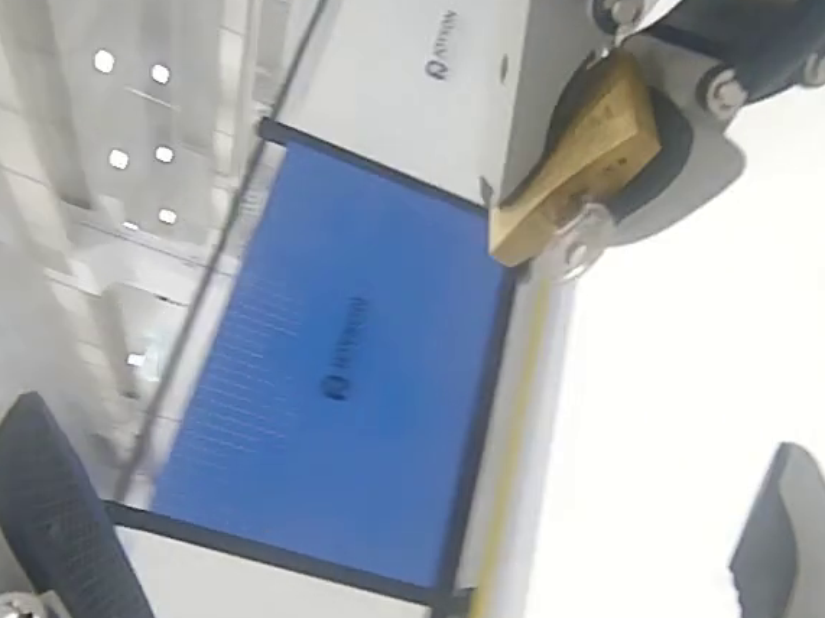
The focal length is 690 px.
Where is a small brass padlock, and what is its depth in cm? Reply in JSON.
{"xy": [581, 156], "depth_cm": 14.5}
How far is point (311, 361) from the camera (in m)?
2.297
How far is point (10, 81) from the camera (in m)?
4.690
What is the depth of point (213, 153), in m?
5.800
